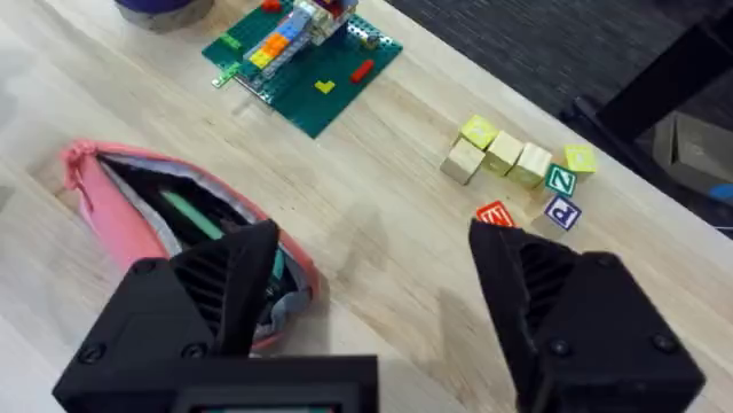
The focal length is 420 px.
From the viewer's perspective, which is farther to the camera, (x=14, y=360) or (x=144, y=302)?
(x=14, y=360)

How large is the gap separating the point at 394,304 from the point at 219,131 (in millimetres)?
246

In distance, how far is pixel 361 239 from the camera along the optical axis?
404 millimetres

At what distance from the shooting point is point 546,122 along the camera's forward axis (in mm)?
477

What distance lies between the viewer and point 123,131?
16.39 inches

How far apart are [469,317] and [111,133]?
0.390 meters

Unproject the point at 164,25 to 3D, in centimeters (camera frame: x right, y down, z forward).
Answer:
(-22.6, -19.0, 45.6)

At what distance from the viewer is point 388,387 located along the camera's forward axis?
0.359 m

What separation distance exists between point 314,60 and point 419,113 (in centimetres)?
13.1

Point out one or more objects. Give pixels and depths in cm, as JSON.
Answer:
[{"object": "green pen", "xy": [196, 215], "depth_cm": 35.8}]

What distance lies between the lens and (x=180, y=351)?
0.106m

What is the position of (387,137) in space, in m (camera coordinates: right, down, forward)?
(0.017, -0.068, 0.447)

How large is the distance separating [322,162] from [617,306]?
339mm

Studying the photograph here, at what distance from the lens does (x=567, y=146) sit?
1.416 feet

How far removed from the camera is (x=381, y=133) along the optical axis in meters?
0.448

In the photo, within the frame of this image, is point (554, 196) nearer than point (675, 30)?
Yes

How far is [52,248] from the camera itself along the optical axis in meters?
0.369

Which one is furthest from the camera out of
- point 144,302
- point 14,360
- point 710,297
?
point 710,297
